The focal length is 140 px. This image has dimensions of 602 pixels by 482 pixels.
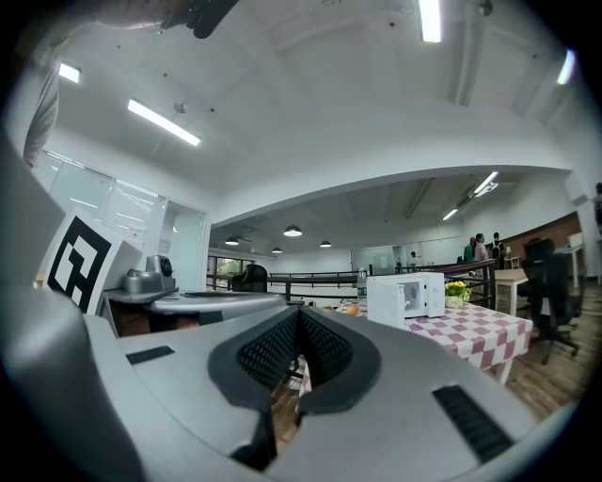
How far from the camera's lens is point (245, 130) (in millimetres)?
2303

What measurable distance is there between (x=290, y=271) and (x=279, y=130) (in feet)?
18.141

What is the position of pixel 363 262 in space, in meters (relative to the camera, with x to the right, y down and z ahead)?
(2.952, 1.058, 6.429)

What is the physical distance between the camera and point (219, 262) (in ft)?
17.979

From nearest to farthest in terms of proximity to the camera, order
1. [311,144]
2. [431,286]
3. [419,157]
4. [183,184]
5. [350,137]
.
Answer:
[431,286] → [419,157] → [350,137] → [311,144] → [183,184]

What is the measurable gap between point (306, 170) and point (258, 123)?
1.467 meters

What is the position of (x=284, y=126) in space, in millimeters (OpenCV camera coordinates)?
(-336, -2212, 2329)

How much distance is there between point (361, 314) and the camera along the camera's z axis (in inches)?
34.29

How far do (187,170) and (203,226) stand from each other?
1.324 m

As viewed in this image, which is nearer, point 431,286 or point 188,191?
point 431,286

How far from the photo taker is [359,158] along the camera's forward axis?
5.652ft

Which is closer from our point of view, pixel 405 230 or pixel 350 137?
pixel 350 137

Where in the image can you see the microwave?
(406, 297)

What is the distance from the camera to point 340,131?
193.2 centimetres

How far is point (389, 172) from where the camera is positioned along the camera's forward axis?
1.503 m

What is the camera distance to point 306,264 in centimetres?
657.4

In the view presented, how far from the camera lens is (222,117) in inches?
75.20

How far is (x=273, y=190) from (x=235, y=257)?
175.61 inches
